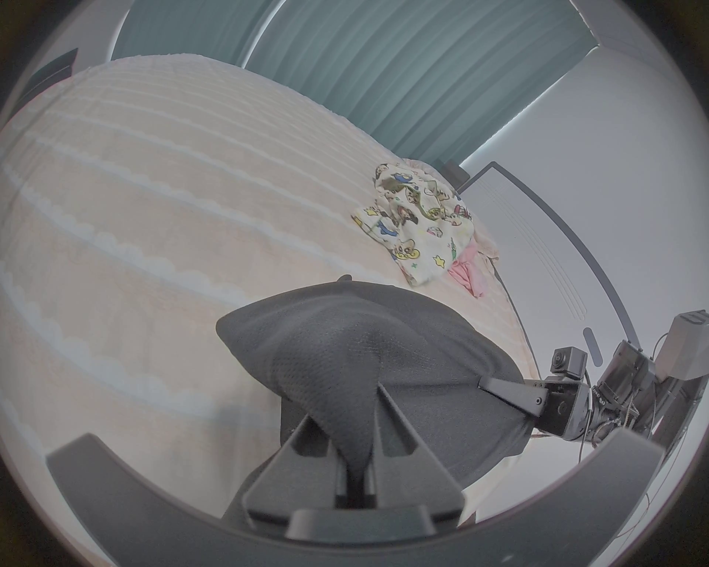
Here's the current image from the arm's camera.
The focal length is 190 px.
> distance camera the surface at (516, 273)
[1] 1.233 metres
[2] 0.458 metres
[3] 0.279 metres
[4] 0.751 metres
4
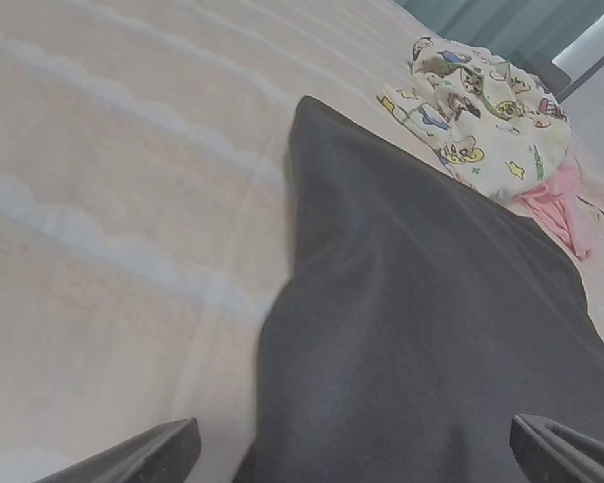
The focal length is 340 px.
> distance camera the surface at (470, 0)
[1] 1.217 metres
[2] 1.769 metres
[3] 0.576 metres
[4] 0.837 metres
1
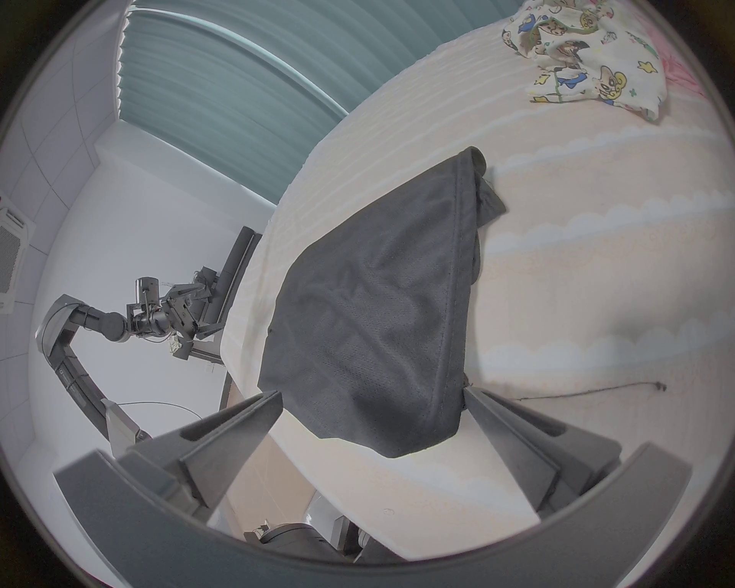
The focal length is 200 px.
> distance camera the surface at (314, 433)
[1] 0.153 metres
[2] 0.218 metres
1
